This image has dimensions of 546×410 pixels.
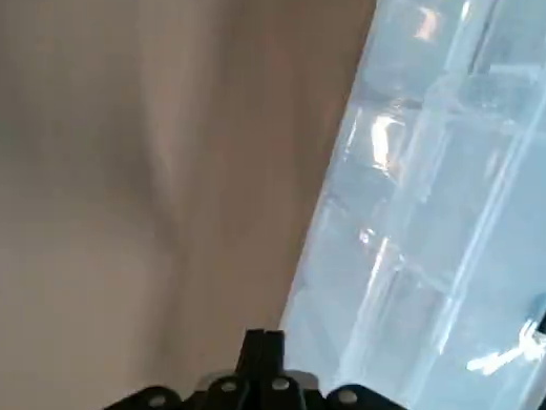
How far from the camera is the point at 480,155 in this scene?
7.71 inches

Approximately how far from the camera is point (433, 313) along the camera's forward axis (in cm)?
18.5

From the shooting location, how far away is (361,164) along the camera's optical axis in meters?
0.20

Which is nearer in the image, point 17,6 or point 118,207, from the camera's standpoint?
point 17,6

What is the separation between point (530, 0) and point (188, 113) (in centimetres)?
17.3

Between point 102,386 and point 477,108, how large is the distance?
0.27 metres

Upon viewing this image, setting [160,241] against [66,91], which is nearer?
[66,91]

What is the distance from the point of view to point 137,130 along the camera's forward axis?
0.680 ft

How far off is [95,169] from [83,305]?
3.16 inches

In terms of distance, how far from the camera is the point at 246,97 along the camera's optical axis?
0.21 metres

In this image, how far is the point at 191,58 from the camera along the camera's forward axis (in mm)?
200

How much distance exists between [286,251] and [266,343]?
0.358 feet

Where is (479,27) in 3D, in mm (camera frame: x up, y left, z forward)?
(72, -84, 161)

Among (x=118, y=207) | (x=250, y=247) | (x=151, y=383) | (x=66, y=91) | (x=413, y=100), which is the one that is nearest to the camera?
(x=413, y=100)

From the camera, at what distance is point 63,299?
0.23 metres

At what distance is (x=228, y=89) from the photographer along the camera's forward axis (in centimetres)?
20.8

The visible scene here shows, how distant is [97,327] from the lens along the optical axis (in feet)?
0.79

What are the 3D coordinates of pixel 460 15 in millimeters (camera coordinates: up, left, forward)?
(73, -72, 152)

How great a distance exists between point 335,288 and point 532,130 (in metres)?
0.16

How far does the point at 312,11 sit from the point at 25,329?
0.23 m

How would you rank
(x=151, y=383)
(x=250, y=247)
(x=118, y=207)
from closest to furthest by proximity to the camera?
1. (x=118, y=207)
2. (x=250, y=247)
3. (x=151, y=383)

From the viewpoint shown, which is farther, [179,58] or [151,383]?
[151,383]

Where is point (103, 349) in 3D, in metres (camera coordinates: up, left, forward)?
(-0.086, 0.101, 0.246)
